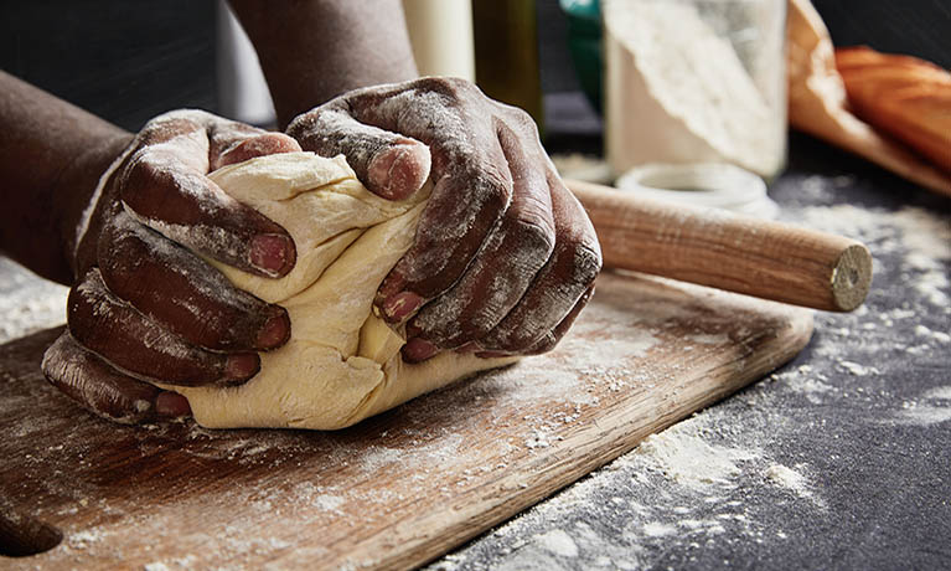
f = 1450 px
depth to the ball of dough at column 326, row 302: 542 millimeters
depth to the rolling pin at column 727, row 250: 653 millimeters
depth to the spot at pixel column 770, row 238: 647 millimeters
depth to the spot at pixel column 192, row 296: 519 millimeters
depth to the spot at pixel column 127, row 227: 530 millimeters
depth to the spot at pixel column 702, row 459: 539 millimeters
